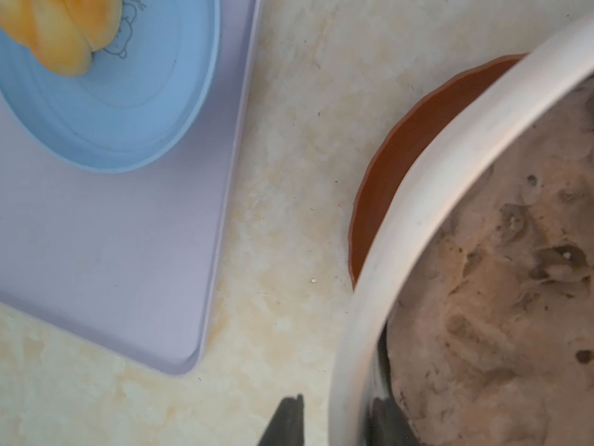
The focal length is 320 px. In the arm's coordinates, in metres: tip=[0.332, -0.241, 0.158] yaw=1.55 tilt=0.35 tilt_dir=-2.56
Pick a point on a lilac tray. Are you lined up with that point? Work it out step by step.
Lilac tray: pixel (92, 250)
Going straight down, the gripper lands at: (363, 259)
Gap right in the image ≈ -0.234 m
Gap up in the image ≈ -0.005 m (as if seen from straight overhead; perspective puts the point's pixel above the landing spot)
Image right, in the arm's axes = (cos(yaw), sin(yaw)) = (cos(1.55), sin(1.55)) = (0.021, 1.000)
Image up, in the arm's axes = (-sin(yaw), cos(yaw)) = (-1.000, 0.021)
Move = gap right × image right + gap up × image up = -0.234 × (0.021, 1.000) + (-0.005) × (-1.000, 0.021) = (0.000, -0.234) m
New position = tip + move = (0.332, -0.241) + (0.000, -0.234) = (0.332, -0.475) m
Distance to move = √(0.000² + (-0.234)²) = 0.234 m
Lined up (within 0.02 m)? 0.234 ≥ 0.02, so no
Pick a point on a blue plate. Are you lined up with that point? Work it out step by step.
Blue plate: pixel (107, 119)
Going straight down, the gripper lands at: (363, 259)
Gap right in the image ≈ -0.192 m
Gap up in the image ≈ 0.095 m
Image right, in the arm's axes = (cos(yaw), sin(yaw)) = (cos(1.55), sin(1.55)) = (0.021, 1.000)
Image up, in the arm's axes = (-sin(yaw), cos(yaw)) = (-1.000, 0.021)
Move = gap right × image right + gap up × image up = -0.192 × (0.021, 1.000) + 0.095 × (-1.000, 0.021) = (-0.099, -0.190) m
New position = tip + move = (0.332, -0.241) + (-0.099, -0.190) = (0.233, -0.431) m
Distance to move = √((-0.099)² + (-0.190)²) = 0.214 m
Lined up (within 0.02 m)? 0.214 ≥ 0.02, so no
